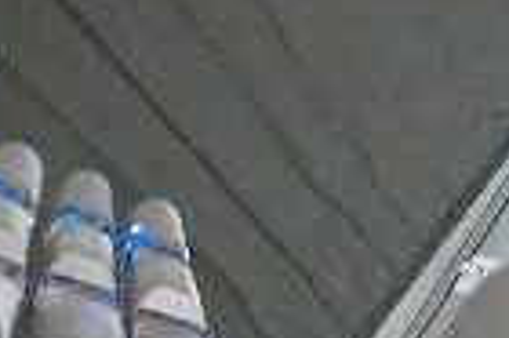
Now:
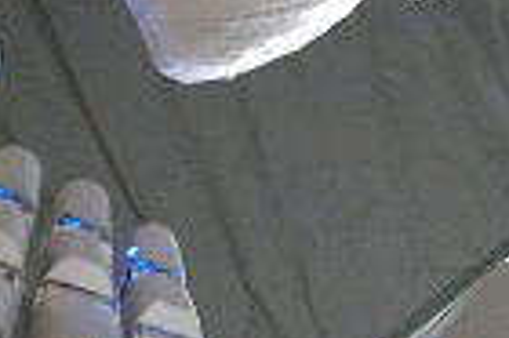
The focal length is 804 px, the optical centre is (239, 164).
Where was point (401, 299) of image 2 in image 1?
[467, 155]
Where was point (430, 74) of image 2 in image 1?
out of view
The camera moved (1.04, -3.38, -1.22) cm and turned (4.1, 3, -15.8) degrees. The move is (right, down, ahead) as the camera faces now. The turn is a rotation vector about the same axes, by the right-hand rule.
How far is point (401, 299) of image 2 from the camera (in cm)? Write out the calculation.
Match in image 1: (467, 155)
Lens distortion: small, but non-square pixels can throw off triangulation
Depth by eye ≈ 126.1 cm
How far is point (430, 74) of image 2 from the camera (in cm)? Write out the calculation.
Match in image 1: out of view, so can't triangulate
Depth by eye ≈ 118.7 cm
